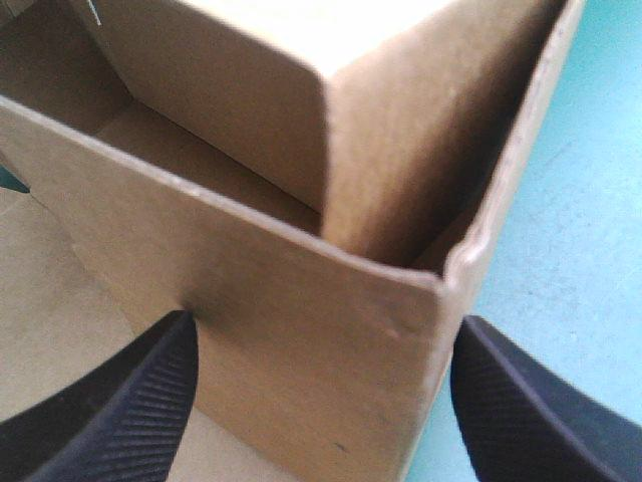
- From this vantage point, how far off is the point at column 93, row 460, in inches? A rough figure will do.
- Roughly 3 in from the viewpoint.
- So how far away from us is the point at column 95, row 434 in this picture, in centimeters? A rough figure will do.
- Close to 7 cm.
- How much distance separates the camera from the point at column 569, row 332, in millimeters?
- Roughly 244 mm.
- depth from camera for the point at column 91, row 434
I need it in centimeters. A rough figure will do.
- Roughly 7 cm from the viewpoint.
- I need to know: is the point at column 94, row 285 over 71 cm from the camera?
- no
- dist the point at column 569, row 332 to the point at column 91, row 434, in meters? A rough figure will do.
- ~0.23 m
